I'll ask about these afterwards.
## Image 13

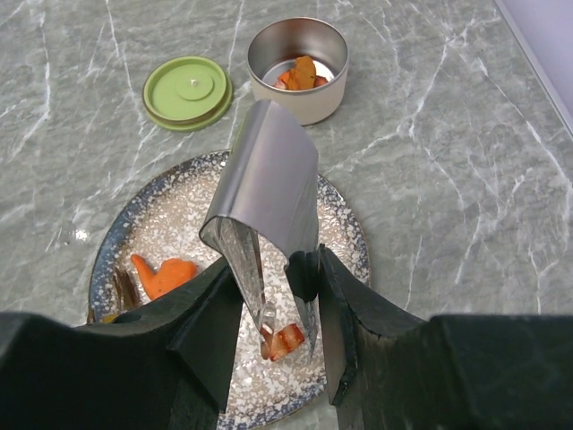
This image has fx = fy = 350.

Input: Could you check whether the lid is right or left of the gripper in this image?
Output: left
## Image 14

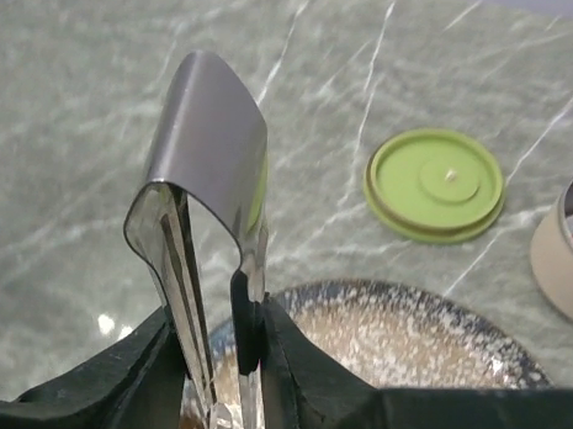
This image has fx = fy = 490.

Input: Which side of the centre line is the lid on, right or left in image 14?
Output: right
